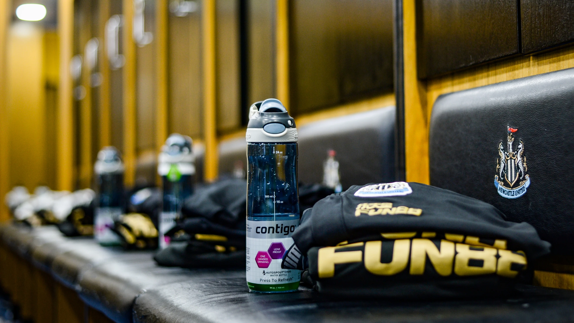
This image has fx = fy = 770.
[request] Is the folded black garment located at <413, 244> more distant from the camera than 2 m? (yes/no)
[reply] No
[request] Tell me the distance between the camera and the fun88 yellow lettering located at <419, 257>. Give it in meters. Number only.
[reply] 0.979
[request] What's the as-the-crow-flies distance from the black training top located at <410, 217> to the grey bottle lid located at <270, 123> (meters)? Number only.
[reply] 0.240
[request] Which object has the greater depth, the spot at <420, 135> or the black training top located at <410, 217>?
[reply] spot at <420, 135>
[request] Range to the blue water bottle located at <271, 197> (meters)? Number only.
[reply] 1.100
